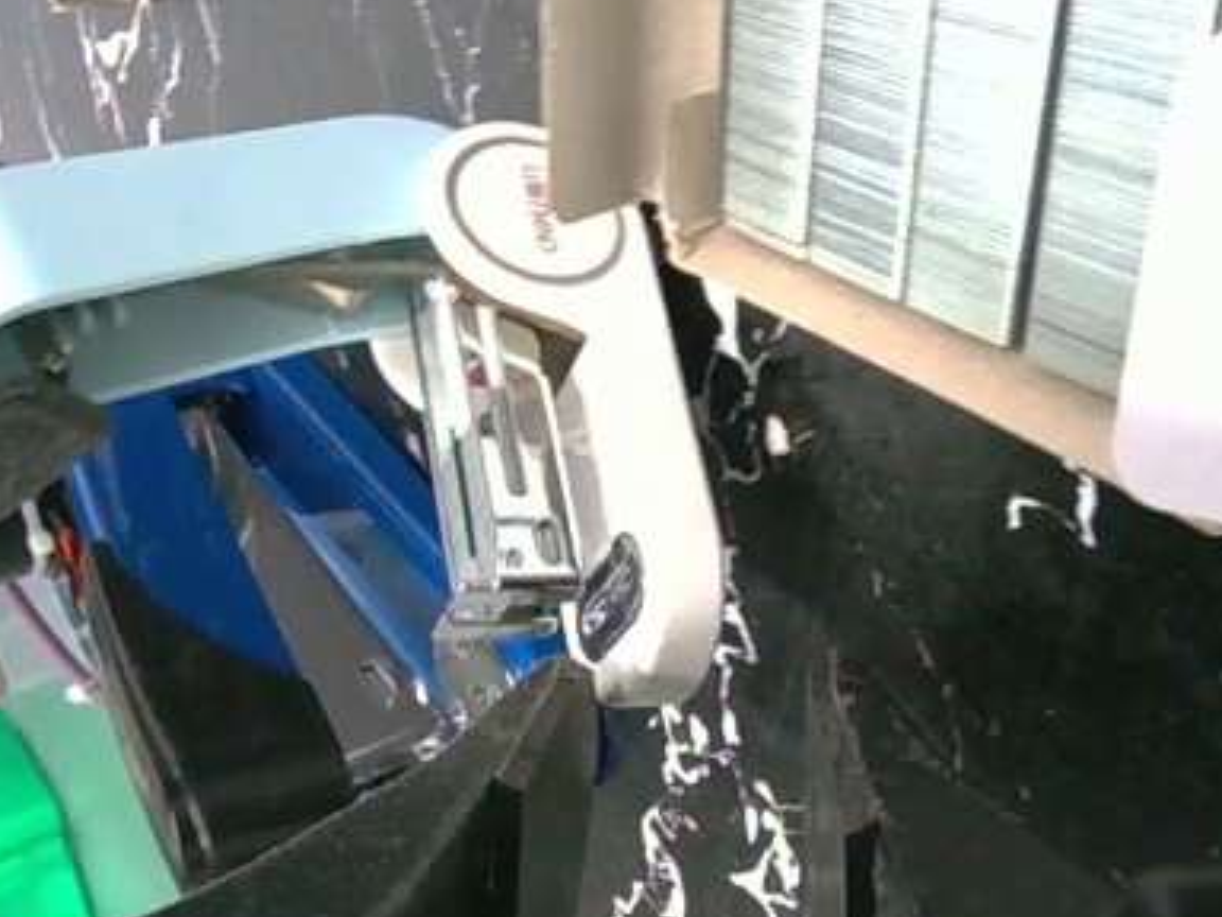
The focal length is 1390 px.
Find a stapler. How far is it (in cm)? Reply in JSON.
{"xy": [138, 269], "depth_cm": 13.0}
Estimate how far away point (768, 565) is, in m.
0.17
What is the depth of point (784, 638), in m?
0.17
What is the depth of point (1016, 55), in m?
0.11
